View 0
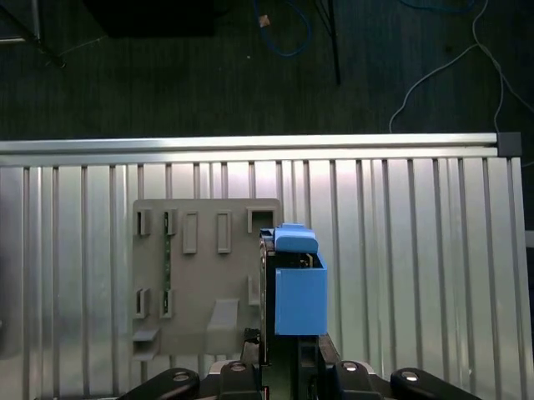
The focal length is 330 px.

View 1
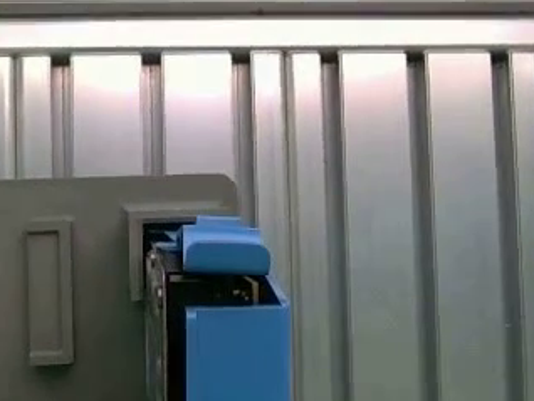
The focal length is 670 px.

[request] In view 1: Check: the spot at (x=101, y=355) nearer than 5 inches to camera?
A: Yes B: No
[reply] B
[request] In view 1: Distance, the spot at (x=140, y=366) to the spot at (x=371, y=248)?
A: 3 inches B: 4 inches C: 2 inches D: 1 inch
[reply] B
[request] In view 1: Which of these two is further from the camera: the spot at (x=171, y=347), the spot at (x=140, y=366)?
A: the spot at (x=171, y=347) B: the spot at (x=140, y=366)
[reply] B
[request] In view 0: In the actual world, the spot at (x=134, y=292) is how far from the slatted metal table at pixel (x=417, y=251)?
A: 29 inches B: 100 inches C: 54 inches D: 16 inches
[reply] D
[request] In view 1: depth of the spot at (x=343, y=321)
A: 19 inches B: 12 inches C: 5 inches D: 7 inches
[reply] B
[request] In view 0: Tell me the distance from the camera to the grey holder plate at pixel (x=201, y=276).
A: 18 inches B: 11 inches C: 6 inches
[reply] A
